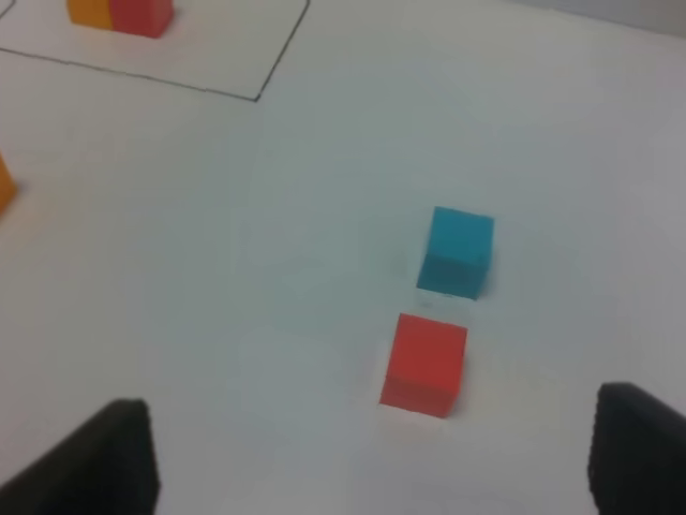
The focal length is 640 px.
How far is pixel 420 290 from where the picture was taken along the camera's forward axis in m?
0.431

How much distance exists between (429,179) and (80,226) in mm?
256

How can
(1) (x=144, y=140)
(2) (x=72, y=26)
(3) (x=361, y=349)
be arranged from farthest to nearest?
(2) (x=72, y=26) → (1) (x=144, y=140) → (3) (x=361, y=349)

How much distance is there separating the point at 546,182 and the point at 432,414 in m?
0.225

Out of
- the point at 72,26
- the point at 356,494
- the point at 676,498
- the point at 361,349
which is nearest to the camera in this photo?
the point at 676,498

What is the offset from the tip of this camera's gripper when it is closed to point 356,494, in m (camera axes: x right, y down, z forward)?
(0.004, 0.092, 0.225)

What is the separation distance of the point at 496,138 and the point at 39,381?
1.250ft

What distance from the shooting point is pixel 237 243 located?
44.9cm

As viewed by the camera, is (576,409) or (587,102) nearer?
(576,409)

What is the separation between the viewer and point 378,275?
43.7cm

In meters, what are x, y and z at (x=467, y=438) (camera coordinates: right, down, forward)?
(0.072, 0.100, 0.368)

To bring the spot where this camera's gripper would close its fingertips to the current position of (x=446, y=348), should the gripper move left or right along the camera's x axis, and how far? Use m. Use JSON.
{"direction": "right", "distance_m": 0.055}

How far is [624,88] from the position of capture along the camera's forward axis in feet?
1.922

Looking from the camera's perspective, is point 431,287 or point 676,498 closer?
point 676,498

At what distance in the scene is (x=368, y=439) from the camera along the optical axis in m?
0.364

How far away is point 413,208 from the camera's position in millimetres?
479

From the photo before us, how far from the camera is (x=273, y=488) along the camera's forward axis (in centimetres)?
34.4

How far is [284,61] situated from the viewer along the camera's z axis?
587mm

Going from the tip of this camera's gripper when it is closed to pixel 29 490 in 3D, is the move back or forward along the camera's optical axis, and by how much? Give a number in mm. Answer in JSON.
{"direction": "back", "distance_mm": 32}

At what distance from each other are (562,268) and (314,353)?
0.185 metres

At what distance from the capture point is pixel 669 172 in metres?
0.518

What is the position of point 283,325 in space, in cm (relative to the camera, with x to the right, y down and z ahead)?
(-3.6, 4.0, 40.8)

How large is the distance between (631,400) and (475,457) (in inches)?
10.48

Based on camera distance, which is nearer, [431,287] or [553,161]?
[431,287]

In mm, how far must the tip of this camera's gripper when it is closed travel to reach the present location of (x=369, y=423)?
258

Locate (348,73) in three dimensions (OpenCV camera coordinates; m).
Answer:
(0.007, -0.168, 0.580)

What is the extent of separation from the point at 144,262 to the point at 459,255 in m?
0.208
